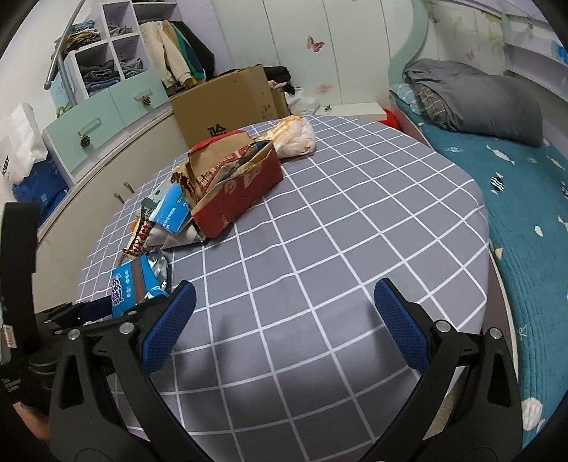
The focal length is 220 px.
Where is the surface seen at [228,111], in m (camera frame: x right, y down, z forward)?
(-0.264, -0.502, 0.920)

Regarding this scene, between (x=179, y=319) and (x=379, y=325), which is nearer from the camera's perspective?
(x=179, y=319)

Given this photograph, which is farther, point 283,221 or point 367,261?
point 283,221

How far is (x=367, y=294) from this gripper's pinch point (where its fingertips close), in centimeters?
5.7

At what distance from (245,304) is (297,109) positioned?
1.413 metres

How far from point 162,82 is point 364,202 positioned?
1.318 metres

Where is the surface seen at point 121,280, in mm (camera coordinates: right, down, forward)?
(-158, 60, 163)

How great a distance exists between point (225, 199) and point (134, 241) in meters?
0.125

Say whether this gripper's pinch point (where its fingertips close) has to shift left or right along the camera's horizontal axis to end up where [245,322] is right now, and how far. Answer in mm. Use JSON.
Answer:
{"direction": "left", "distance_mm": 29}

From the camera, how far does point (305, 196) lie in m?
0.228

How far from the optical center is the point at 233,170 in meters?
0.194

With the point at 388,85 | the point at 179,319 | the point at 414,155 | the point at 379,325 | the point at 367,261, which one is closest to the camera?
the point at 179,319

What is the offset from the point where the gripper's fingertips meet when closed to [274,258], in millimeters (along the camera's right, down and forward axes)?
(-10, -3, 49)

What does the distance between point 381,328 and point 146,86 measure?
132.8cm

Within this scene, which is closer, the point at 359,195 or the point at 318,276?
the point at 318,276

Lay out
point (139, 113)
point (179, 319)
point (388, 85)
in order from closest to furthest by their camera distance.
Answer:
point (179, 319), point (139, 113), point (388, 85)

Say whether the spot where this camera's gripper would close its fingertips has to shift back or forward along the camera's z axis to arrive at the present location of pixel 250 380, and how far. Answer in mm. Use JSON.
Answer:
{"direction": "back", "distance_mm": 21}

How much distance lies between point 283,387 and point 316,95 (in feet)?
5.494

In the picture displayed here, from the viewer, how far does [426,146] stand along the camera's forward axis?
0.242 meters

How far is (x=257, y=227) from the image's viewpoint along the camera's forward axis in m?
0.212

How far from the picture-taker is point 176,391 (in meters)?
0.106

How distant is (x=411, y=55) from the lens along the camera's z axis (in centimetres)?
100.3

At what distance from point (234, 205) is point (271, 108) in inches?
42.49

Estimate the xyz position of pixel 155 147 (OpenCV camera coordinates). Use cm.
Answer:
(-62.5, -34.1, 88.2)

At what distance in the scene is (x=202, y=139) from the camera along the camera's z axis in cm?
104.8

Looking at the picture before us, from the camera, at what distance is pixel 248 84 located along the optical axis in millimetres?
849

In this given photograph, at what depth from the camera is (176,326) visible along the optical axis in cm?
8.0
